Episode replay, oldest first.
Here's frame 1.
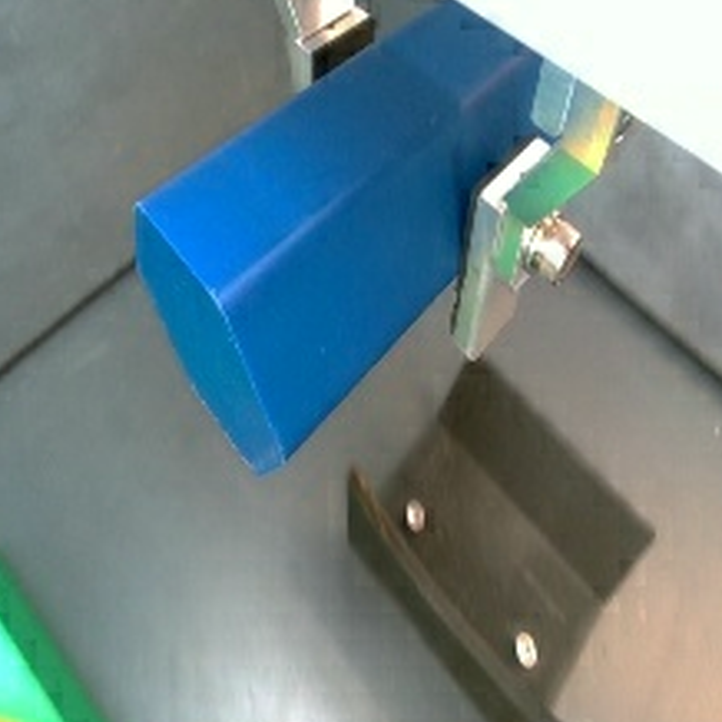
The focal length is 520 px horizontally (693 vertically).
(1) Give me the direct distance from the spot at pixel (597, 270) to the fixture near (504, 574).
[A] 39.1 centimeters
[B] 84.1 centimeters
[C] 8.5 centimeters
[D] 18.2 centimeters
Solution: D
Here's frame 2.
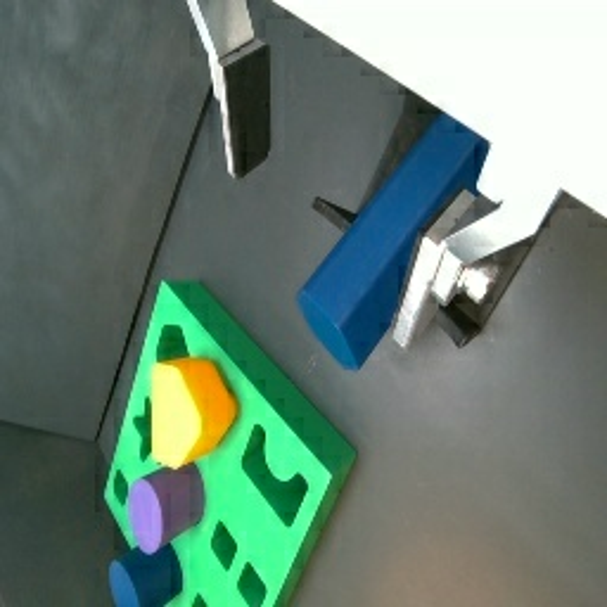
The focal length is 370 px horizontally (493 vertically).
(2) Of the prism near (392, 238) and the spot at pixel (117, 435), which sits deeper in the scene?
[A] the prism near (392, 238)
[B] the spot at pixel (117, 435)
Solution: B
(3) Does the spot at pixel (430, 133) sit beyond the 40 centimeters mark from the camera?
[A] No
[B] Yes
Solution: A
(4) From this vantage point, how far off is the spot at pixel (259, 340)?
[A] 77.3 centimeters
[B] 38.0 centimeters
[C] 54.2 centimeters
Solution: B
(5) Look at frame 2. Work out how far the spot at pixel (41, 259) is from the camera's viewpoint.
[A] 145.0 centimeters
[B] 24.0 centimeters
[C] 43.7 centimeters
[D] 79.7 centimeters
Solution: C
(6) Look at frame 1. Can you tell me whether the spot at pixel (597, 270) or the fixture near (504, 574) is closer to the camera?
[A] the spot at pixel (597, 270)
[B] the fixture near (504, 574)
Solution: B
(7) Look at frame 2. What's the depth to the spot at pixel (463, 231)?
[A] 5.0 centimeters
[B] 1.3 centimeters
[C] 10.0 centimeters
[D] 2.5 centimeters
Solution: C
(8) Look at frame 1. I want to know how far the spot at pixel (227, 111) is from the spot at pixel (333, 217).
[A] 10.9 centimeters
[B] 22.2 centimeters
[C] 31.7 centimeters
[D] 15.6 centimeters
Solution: C
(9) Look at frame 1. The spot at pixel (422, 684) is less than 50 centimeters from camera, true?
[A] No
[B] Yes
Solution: B
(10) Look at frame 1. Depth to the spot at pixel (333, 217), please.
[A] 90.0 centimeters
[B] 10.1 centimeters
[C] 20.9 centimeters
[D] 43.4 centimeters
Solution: B
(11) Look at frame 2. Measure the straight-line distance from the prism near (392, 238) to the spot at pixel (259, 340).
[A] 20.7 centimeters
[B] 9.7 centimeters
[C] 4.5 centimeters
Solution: A
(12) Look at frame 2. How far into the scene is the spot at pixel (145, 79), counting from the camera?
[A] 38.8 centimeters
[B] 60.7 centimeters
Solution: A
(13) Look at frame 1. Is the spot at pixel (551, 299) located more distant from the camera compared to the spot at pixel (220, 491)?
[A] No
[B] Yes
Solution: B
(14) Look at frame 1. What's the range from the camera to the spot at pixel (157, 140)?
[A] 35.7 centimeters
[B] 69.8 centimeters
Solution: A
